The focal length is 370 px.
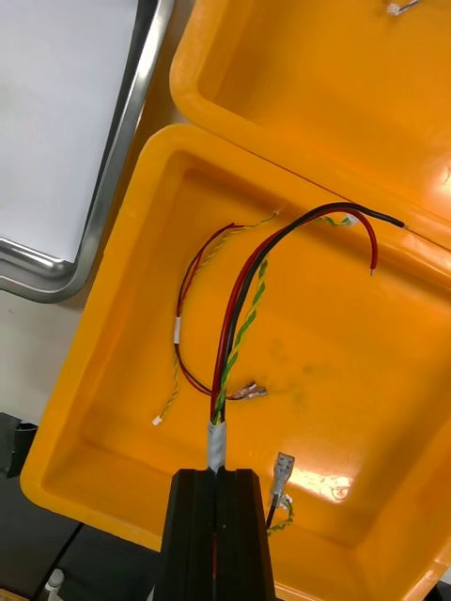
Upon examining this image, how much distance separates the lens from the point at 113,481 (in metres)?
0.33

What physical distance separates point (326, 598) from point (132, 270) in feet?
1.04

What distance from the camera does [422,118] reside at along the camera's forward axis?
0.882 feet

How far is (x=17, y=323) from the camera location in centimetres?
32.4

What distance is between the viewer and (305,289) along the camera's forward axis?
306mm

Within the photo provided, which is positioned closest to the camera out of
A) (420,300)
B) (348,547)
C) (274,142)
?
(274,142)

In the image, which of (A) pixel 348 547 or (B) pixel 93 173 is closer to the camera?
(B) pixel 93 173

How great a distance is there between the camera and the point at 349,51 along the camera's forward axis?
0.850ft

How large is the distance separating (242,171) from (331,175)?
53 mm

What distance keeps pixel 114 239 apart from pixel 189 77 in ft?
0.34

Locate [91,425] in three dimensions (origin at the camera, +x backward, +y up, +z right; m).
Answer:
(-0.345, -0.118, -0.118)

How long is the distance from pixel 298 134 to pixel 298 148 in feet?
0.22

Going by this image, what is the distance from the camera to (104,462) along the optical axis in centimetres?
33.8

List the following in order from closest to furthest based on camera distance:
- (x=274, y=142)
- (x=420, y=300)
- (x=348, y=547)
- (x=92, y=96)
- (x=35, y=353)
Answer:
(x=274, y=142)
(x=92, y=96)
(x=420, y=300)
(x=35, y=353)
(x=348, y=547)

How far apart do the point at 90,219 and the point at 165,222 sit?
0.186 feet

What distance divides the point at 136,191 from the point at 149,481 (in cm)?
26.2

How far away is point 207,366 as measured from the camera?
0.33 meters

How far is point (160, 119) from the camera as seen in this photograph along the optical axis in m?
0.28

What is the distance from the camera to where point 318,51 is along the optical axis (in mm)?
260

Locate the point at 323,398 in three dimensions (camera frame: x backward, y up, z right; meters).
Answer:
(-0.331, -0.088, 0.095)

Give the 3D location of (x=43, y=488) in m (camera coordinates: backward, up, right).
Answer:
(-0.290, -0.149, -0.137)

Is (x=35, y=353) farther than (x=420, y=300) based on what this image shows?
Yes

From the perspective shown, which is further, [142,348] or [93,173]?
[142,348]
